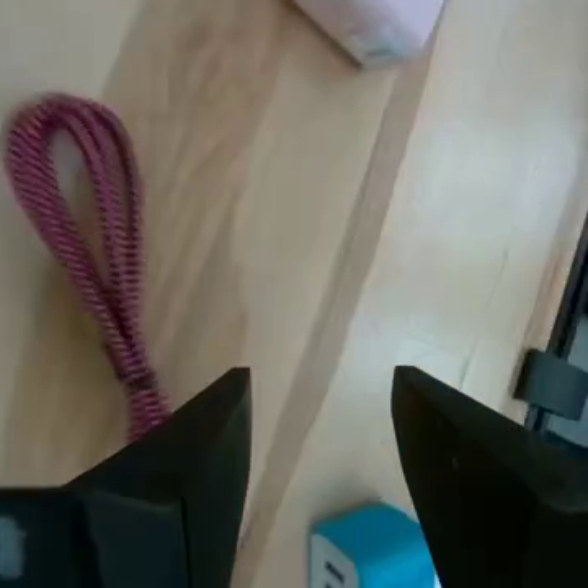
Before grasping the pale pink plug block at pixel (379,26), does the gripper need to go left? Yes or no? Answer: no
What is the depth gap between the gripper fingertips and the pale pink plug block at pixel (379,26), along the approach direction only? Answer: 8.2 centimeters
